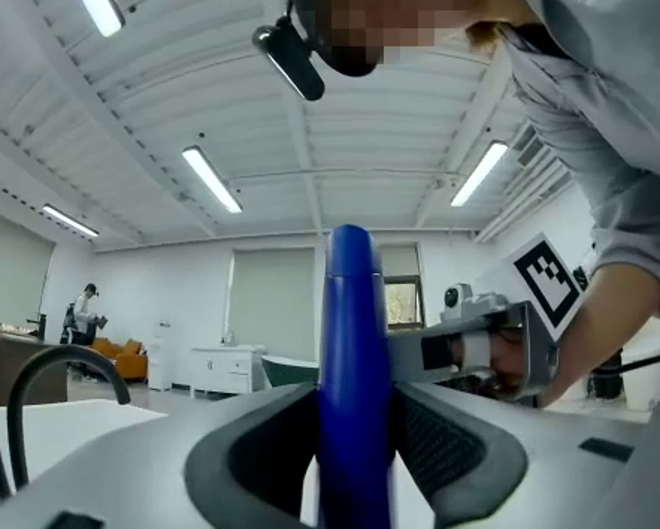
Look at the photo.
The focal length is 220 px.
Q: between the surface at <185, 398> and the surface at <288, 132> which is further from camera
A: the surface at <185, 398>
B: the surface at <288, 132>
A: A
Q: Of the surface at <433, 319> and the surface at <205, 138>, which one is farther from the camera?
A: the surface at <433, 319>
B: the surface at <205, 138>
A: A
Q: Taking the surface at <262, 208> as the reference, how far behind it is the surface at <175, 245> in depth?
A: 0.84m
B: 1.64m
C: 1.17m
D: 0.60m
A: D
